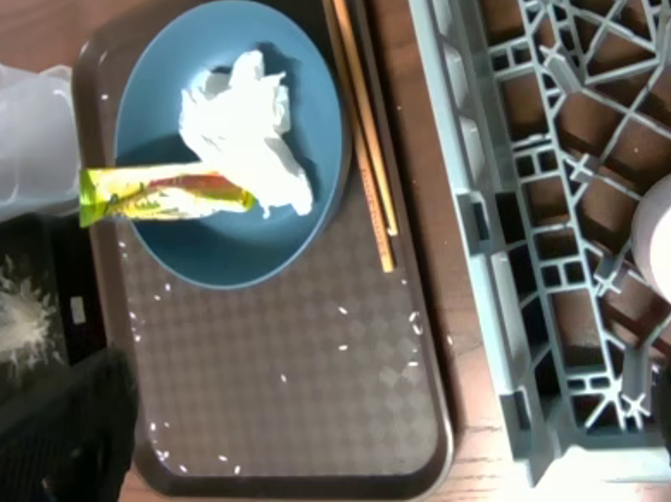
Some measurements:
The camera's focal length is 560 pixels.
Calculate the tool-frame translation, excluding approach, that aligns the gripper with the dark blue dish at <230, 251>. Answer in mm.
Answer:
123 to the left, 150 down
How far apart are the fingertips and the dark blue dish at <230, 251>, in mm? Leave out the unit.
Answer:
355
